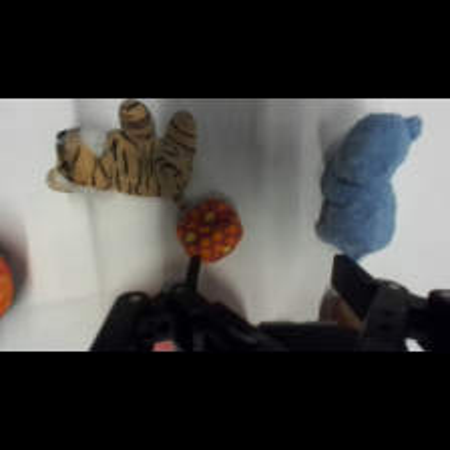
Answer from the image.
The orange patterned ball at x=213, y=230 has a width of 6.9 cm.
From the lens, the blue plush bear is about 26.0 cm away.
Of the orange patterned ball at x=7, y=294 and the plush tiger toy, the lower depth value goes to the plush tiger toy.
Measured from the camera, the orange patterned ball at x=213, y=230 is 24.9 cm away.
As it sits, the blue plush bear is 7.8 cm tall.
